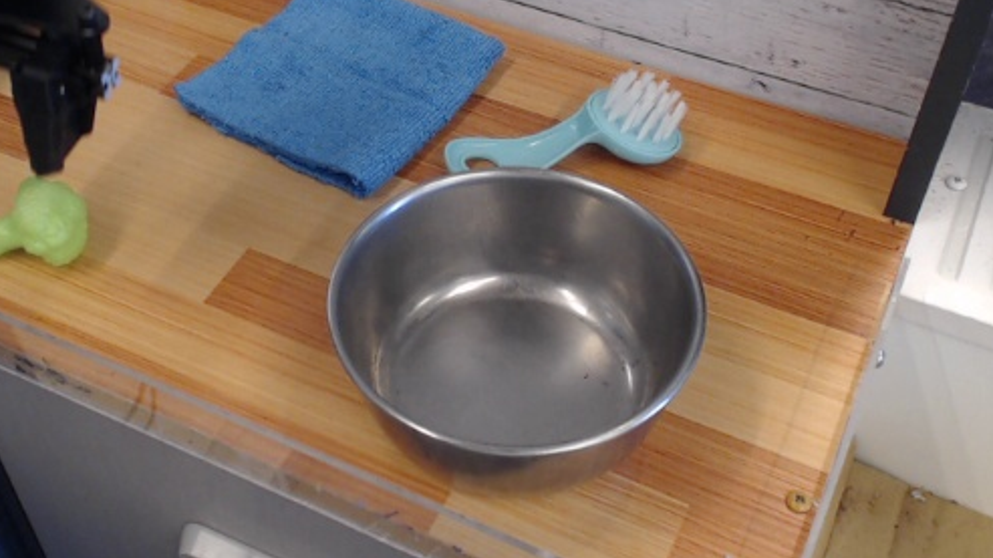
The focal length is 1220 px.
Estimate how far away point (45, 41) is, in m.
0.38
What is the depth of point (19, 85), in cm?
37.9
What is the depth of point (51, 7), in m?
0.37
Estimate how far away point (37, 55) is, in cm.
37.7
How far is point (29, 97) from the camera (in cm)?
38.1
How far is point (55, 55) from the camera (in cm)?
37.7
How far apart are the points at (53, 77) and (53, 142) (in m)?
0.03
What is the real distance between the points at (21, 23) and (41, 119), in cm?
3.4
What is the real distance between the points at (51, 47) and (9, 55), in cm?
1.9
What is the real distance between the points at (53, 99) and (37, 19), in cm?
2.6
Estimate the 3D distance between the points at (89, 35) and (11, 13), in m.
0.02
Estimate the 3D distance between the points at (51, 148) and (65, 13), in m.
0.05
